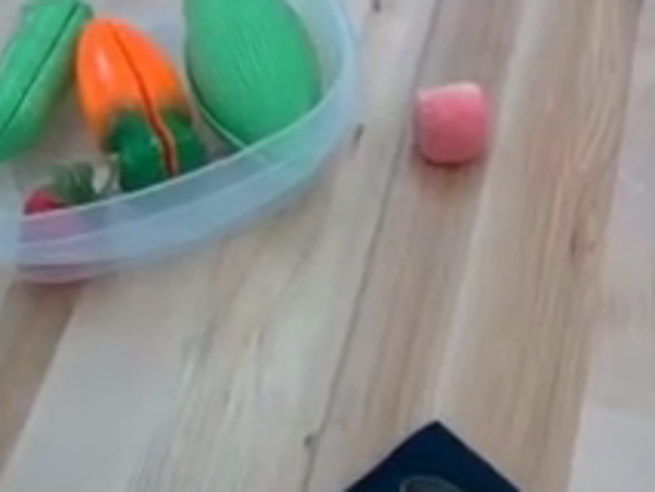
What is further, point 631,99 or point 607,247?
point 631,99

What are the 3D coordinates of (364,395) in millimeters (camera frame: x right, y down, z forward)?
(11, 50, 343)

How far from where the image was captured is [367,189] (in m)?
0.398

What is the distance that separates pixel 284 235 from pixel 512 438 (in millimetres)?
111

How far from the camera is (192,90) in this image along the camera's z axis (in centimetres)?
39.0

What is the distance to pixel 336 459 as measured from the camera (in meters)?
0.329

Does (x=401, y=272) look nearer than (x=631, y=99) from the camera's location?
Yes

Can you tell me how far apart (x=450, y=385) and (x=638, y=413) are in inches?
2.23

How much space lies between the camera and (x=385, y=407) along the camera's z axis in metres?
0.341

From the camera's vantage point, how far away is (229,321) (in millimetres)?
361

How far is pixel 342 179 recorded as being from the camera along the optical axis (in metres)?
0.400

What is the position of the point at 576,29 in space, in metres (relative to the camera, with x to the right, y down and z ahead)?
(0.096, -0.086, 0.447)

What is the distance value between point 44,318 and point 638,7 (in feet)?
0.889

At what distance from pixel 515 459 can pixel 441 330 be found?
52 mm

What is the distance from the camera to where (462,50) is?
0.442 meters

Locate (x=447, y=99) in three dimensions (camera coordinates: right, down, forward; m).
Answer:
(0.041, -0.052, 0.394)

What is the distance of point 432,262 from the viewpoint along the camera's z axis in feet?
1.235

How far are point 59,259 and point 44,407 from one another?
0.053m

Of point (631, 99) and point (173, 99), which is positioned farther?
point (631, 99)

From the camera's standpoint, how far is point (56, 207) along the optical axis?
13.94 inches

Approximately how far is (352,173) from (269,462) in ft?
0.414
